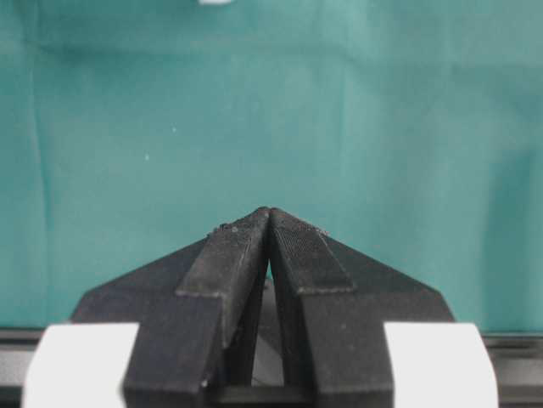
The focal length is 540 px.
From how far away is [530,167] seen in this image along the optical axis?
45.8cm

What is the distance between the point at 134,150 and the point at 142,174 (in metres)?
0.021

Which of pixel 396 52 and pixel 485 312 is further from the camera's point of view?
pixel 485 312

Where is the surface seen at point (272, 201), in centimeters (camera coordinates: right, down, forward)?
(0.9, 0.1, 45.4)

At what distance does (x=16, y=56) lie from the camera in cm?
42.5

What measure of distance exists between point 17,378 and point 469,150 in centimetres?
43.5

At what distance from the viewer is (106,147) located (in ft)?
1.445

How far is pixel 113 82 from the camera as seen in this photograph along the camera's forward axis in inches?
17.00

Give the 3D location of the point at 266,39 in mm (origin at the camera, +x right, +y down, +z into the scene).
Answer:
(4, -128, 431)

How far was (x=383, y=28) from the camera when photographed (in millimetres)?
433

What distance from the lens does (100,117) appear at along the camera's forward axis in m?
0.436

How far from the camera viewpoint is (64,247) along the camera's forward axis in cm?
45.4

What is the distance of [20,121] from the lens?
1.424 ft

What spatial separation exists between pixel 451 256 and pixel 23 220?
0.366 meters

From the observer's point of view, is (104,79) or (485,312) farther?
(485,312)

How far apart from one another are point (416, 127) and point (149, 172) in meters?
0.224

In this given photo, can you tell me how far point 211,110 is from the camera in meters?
0.439

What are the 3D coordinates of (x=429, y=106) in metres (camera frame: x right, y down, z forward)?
(0.139, -0.077, 0.446)

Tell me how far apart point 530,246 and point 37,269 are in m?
0.425

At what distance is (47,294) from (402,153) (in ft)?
1.064
